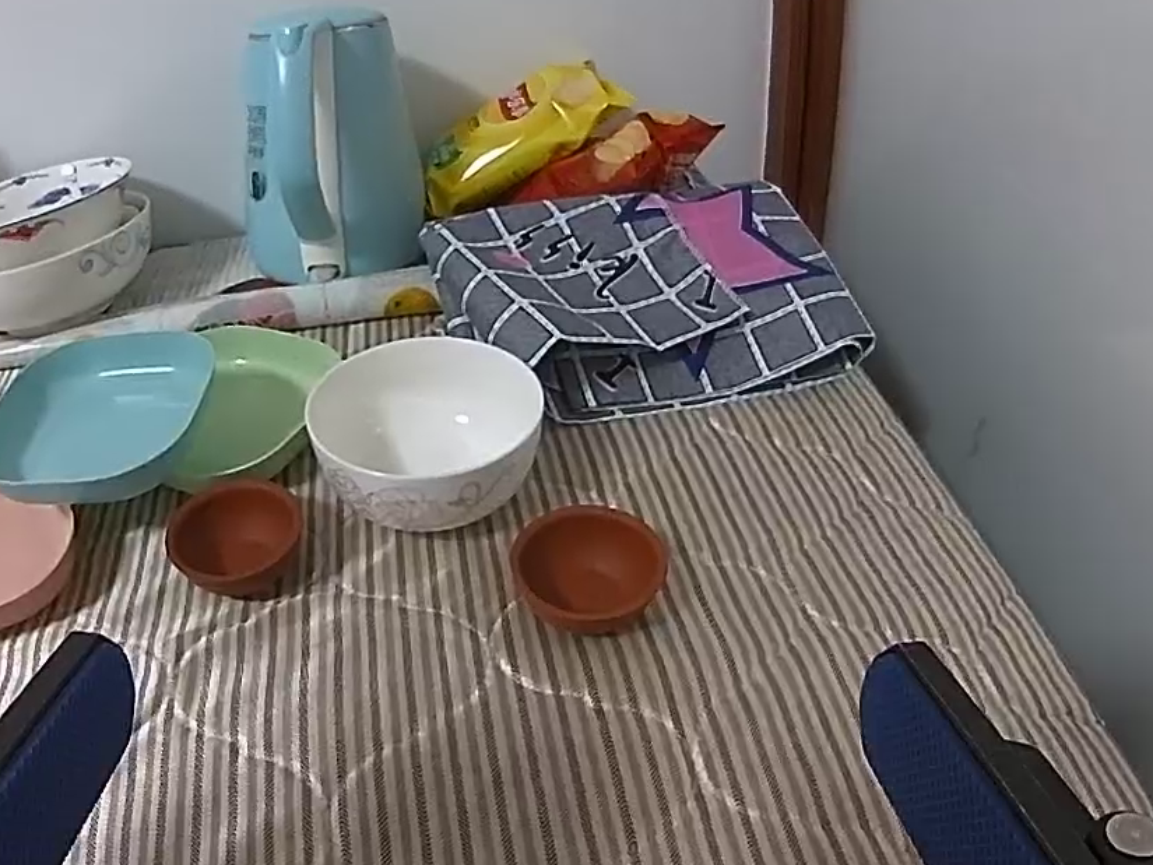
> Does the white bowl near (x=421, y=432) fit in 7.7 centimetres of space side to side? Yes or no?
No.
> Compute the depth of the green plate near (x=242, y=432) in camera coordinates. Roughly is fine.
Roughly 52 centimetres.
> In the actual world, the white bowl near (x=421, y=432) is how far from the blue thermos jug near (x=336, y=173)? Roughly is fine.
Roughly 21 centimetres.
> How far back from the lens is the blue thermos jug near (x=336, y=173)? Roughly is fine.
Roughly 59 centimetres.
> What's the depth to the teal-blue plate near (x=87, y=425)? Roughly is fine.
Roughly 48 centimetres.
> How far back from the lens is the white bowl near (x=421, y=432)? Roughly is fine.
Roughly 49 centimetres.
